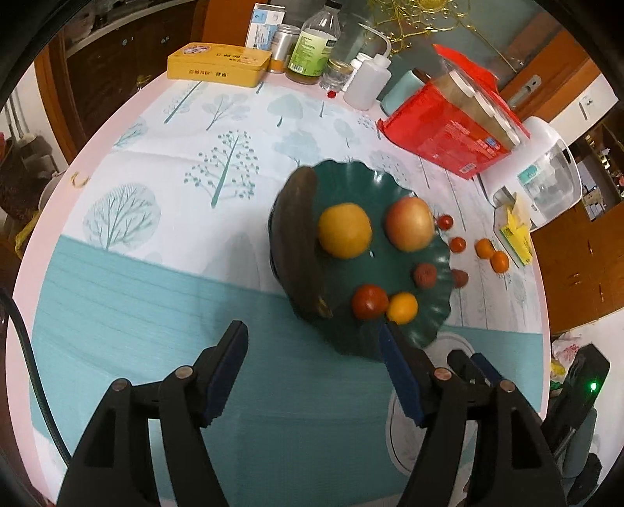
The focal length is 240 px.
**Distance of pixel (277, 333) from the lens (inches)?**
Roughly 8.1 inches

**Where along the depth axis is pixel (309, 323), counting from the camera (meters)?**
Roughly 0.194 meters

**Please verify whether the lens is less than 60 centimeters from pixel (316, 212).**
Yes

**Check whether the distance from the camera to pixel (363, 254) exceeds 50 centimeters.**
No

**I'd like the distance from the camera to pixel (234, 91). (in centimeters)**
Roughly 31.2 centimeters

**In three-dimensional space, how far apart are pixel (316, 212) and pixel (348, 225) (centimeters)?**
Roughly 5.8 centimeters

